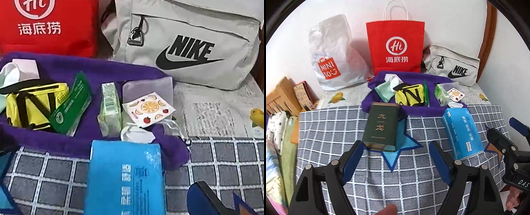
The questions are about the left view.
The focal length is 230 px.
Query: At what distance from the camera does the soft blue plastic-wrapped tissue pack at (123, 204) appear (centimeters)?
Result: Roughly 22.7 centimeters.
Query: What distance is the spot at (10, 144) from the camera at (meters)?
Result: 0.322 meters or so.
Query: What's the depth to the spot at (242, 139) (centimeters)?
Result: The camera is 36.8 centimeters from the spot at (242, 139).
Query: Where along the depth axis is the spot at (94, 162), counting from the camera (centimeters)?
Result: 26.5 centimeters.
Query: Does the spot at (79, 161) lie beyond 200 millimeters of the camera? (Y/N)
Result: Y.
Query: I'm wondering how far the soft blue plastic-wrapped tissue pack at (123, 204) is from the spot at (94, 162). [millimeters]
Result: approx 64 millimeters
